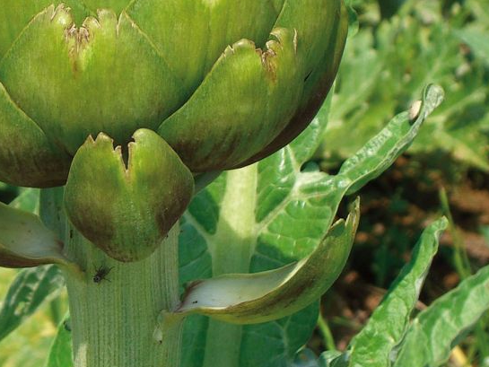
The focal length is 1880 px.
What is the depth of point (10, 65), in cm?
38.2
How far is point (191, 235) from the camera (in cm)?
51.4
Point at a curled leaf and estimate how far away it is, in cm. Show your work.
Position in the image: (275, 282)
Opposite edges: (176, 313), (351, 249)
Apparent size = √((351 - 176)² + (313 - 249)²) = 186 px
Real size ≈ 4.0 cm
Depth = focal length · real size / apparent size = 1880 · 4.0 / 186 = 40.4 cm
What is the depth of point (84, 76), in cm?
37.6
